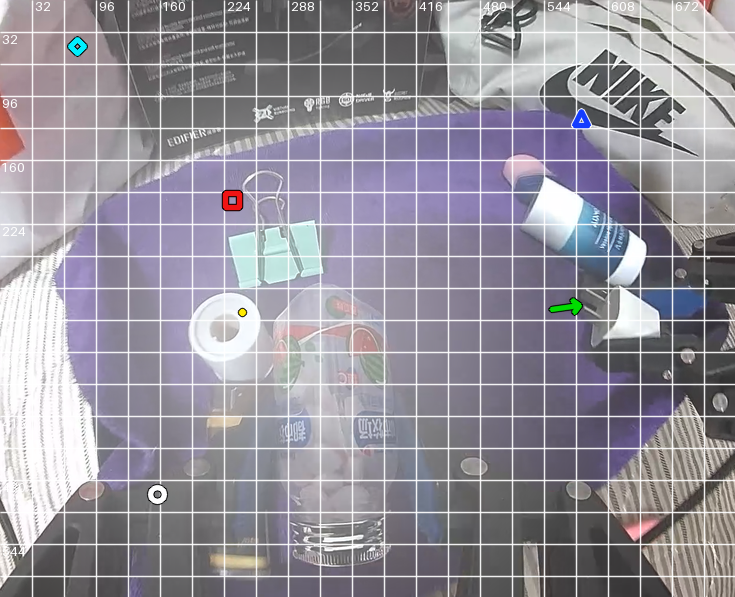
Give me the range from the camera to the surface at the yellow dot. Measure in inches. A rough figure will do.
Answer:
5 inches
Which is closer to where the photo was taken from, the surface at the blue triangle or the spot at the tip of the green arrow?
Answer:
The spot at the tip of the green arrow
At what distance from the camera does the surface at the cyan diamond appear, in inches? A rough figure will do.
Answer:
4 inches
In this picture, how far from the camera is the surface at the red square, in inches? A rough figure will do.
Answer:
7 inches
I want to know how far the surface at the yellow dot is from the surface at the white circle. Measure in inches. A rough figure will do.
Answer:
3 inches
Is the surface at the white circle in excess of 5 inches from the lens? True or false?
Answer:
False
